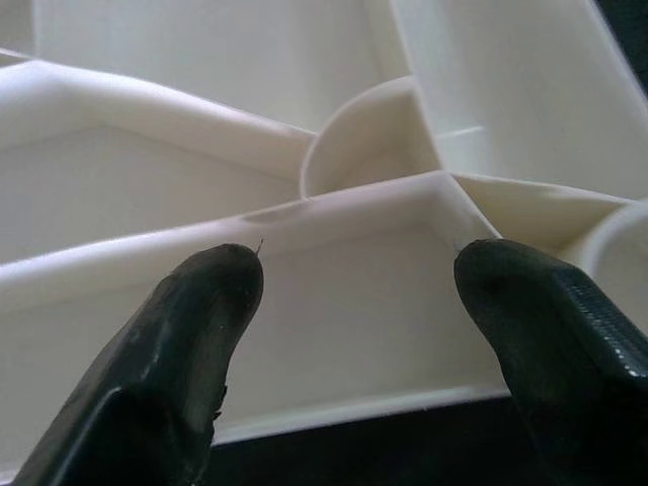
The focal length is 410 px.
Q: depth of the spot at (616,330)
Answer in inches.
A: 2.4 inches.
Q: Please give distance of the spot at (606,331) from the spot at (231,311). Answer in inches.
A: 2.5 inches.
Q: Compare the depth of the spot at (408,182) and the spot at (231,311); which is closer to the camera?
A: The spot at (231,311).
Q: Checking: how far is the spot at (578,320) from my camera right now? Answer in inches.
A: 2.5 inches.
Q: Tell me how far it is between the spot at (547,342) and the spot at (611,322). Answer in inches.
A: 0.4 inches.
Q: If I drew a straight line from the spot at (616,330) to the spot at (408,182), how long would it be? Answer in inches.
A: 2.5 inches.
